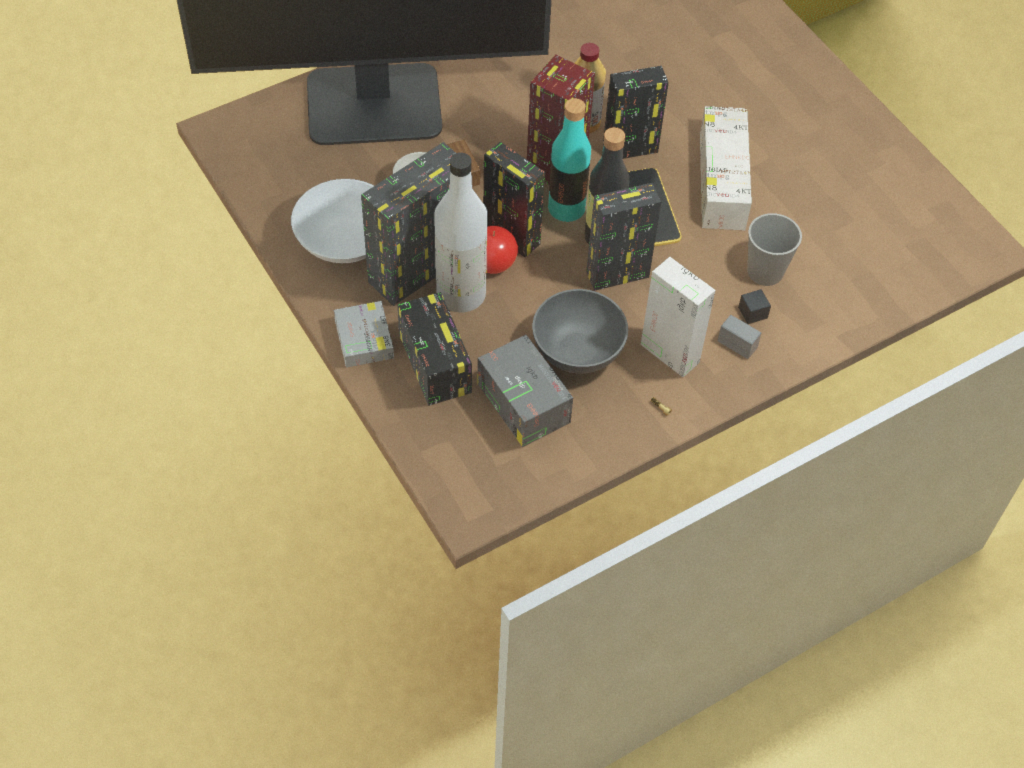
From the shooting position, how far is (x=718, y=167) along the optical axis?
2479mm

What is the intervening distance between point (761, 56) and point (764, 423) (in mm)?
783

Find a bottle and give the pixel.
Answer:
[570, 166]

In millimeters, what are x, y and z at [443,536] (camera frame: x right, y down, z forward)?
(-95, 212, 2175)

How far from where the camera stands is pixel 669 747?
2765mm

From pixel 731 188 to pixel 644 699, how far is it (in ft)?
2.752

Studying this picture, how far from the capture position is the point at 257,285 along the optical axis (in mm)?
3309

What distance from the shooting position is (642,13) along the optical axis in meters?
2.765

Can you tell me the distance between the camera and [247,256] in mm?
3352

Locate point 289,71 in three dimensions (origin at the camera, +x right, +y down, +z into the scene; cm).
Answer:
(-52.0, -73.0, 366.0)

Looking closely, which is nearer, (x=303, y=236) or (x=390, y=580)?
(x=303, y=236)

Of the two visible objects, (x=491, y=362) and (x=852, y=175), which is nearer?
(x=491, y=362)

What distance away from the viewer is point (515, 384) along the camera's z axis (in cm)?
223.8

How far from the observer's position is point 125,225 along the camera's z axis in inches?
133.50

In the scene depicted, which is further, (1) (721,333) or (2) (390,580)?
(2) (390,580)

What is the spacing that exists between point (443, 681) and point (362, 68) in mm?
1090

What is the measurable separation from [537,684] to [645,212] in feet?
2.297

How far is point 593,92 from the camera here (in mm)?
2523
